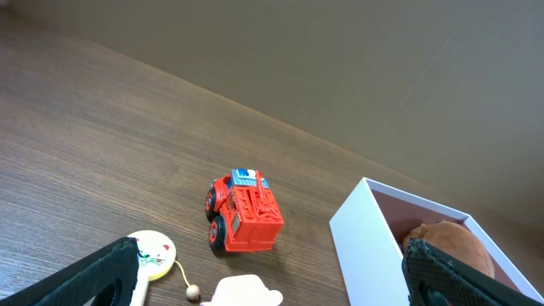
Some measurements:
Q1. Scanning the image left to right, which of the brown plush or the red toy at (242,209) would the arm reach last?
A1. the brown plush

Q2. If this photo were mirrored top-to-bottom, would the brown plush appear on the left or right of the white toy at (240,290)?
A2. right

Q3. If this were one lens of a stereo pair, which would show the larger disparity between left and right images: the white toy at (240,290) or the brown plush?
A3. the white toy

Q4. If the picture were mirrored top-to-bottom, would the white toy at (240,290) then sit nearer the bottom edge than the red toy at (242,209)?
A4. no

